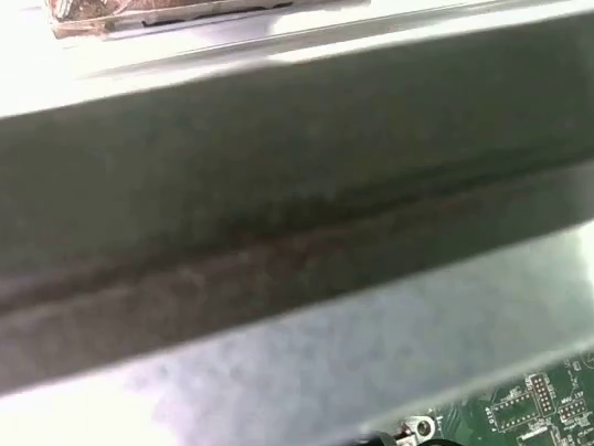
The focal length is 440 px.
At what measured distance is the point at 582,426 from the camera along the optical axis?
18.0 cm

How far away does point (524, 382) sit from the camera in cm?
18.0

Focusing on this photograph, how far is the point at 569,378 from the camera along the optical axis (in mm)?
184

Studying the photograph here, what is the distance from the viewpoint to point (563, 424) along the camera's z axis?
17.9 cm

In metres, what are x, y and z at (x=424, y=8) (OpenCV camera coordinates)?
(0.069, -0.116, 0.240)

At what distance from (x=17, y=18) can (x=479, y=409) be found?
26.7 centimetres

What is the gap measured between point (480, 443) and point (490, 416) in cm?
1.1

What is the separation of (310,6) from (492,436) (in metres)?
0.219

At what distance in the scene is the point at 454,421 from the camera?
172 mm

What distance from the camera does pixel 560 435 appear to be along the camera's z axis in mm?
178

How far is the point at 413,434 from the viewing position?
16.6 cm

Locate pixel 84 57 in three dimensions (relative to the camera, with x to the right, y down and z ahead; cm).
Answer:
(-9.9, -7.7, 20.6)

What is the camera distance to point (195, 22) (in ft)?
0.716

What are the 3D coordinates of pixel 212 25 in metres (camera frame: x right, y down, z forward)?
(-0.042, -0.097, 0.219)

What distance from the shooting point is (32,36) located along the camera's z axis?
20.4 centimetres
